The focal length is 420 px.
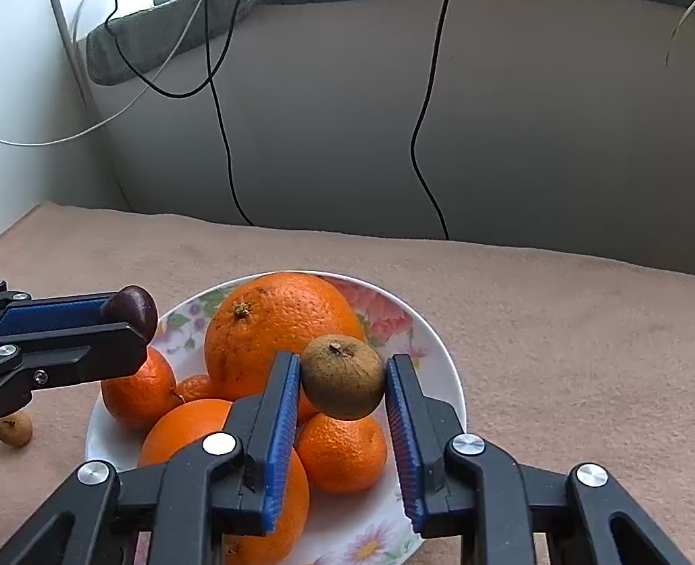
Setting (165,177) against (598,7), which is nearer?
(598,7)

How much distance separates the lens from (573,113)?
307 mm

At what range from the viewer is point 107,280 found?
0.31 metres

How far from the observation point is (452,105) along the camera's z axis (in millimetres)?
342

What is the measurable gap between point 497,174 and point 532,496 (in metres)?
0.35

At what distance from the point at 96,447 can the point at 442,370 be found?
170mm

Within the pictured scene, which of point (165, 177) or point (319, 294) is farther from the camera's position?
point (165, 177)

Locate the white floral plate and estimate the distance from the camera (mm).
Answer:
(430, 361), 183 mm

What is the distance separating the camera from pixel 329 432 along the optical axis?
15.4 centimetres

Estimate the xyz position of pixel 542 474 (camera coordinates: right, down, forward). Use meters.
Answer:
(0.041, 0.040, 0.073)

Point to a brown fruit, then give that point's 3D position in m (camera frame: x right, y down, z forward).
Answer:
(341, 378), at (-0.002, 0.027, 0.113)

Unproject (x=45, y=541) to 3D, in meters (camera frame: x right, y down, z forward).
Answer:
(-0.051, 0.045, 0.046)

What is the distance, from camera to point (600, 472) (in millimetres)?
66

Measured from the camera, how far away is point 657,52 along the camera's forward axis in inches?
9.35

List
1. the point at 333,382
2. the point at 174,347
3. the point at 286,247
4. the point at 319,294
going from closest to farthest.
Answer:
1. the point at 333,382
2. the point at 319,294
3. the point at 174,347
4. the point at 286,247

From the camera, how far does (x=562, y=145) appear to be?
33.0cm

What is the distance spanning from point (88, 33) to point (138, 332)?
529mm

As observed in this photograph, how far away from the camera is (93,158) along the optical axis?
53.8cm

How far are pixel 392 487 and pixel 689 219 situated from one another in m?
0.40
